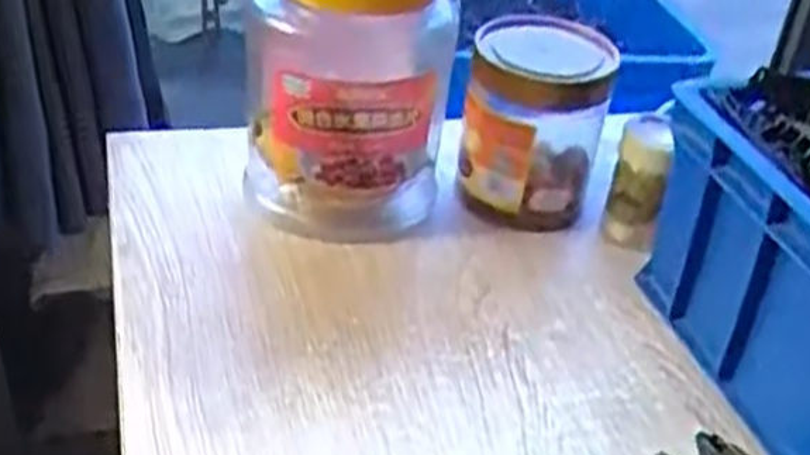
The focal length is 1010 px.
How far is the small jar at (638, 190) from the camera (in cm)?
60.4
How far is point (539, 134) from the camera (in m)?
0.578
